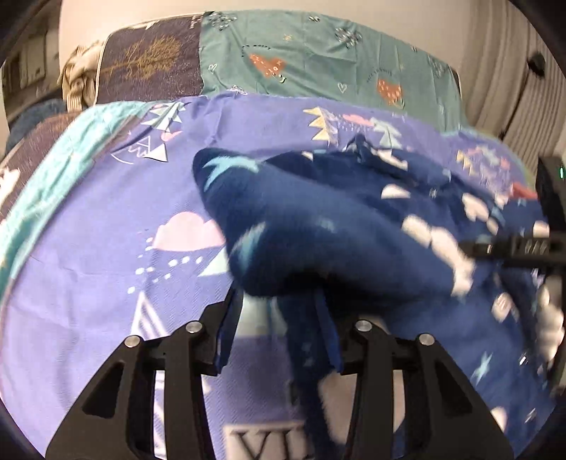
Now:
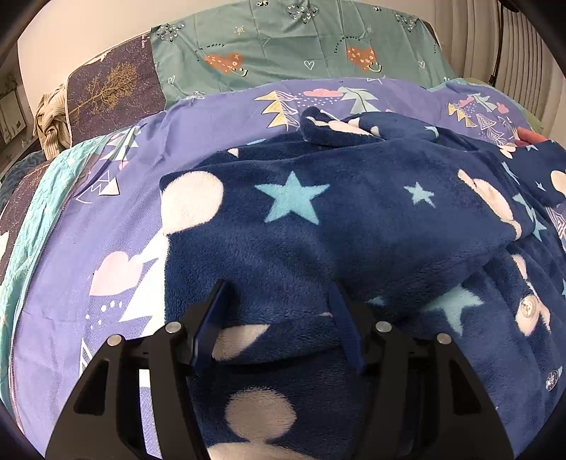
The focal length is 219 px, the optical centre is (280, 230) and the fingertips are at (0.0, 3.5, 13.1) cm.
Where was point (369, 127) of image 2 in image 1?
[400, 160]
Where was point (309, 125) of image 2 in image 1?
[366, 150]
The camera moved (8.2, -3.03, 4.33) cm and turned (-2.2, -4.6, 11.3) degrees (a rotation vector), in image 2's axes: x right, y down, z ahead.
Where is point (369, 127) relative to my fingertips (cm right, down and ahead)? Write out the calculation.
In image 1: (400, 160)
Lens distortion: too large to triangulate
Estimated depth ≈ 26.5 cm
Right of the camera ≈ 12.5 cm
Down from the camera ≈ -14.6 cm
Offset = (right, down, depth) - fingertips = (12.5, -14.6, 26.5) - (0.0, 3.5, 13.1) = (12.5, -18.1, 13.4) cm
Between the fingers? no
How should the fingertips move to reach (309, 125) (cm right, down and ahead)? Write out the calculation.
In image 1: (366, 150)
Lens distortion: too large to triangulate
Estimated depth ≈ 20.2 cm
Right of the camera ≈ 2.9 cm
Down from the camera ≈ -10.6 cm
Offset = (right, down, depth) - fingertips = (2.9, -10.6, 20.2) - (0.0, 3.5, 13.1) = (2.9, -14.1, 7.1) cm
Between the fingers? no
